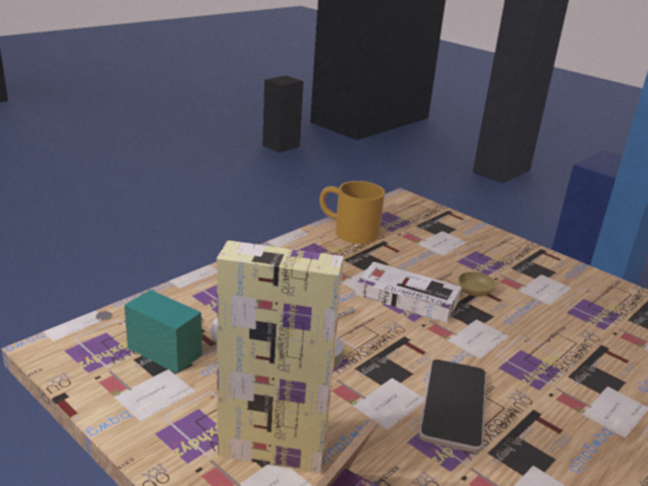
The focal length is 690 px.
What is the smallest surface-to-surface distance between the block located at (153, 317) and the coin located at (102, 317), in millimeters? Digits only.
63

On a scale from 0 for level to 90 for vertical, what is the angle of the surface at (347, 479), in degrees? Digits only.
0

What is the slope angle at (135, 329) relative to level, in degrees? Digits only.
90

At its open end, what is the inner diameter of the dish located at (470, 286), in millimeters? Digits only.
52

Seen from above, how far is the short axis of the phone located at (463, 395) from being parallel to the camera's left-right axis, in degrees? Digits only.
11

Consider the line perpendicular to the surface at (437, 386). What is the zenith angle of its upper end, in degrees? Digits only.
0

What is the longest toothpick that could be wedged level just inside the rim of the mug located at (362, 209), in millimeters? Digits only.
68

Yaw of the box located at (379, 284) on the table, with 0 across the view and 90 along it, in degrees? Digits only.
25

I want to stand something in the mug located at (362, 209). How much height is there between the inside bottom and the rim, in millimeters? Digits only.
75

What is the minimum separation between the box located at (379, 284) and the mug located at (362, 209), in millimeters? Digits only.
97

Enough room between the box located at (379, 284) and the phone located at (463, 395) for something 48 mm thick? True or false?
true

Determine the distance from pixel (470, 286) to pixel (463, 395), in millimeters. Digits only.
260

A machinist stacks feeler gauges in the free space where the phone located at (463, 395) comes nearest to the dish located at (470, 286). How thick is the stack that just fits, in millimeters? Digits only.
170

